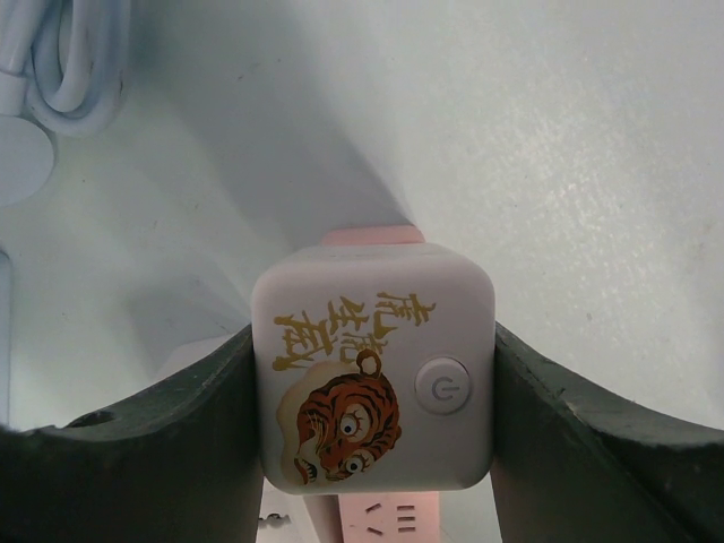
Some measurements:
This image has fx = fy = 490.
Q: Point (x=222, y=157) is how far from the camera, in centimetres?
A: Approximately 18.6 cm.
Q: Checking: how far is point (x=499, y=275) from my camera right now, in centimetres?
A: Around 20.0 cm.
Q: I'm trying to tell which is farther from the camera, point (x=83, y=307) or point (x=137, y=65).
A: That would be point (x=83, y=307).
